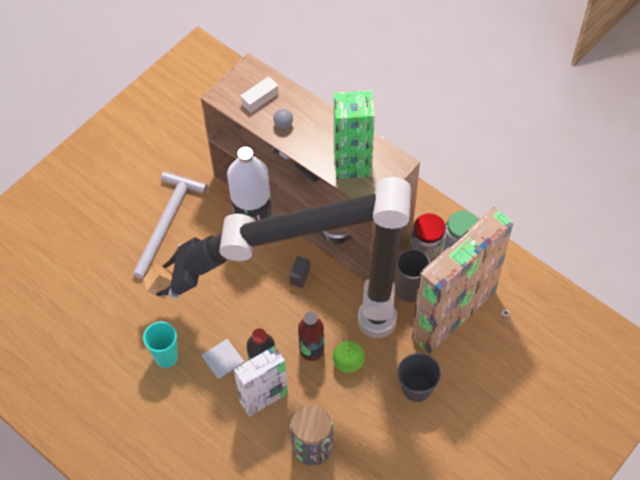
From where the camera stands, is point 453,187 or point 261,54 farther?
point 261,54

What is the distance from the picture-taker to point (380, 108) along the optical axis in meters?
3.770

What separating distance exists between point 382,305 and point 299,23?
1.764 metres

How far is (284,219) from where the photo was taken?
224.0 centimetres

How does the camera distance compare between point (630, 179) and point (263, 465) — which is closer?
point (263, 465)

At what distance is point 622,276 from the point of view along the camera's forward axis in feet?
11.308

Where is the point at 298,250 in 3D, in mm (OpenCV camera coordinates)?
(-50, 24, 2670)

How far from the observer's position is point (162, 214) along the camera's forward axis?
8.865 ft

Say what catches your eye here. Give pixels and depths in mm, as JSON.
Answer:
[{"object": "cup", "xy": [162, 343], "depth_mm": 2529}, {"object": "bottle", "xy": [311, 337], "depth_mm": 2433}]

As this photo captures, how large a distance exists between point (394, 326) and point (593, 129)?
58.01 inches

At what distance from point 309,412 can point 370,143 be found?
0.554 m

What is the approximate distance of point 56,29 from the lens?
3.957 meters

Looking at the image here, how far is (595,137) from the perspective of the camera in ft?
12.142

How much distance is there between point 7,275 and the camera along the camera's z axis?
264.8cm

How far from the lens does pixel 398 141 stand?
370.4 centimetres

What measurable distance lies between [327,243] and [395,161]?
0.338m

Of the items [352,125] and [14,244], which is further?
[14,244]

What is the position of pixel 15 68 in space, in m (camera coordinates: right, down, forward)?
(-1.020, -0.575, 3.874)
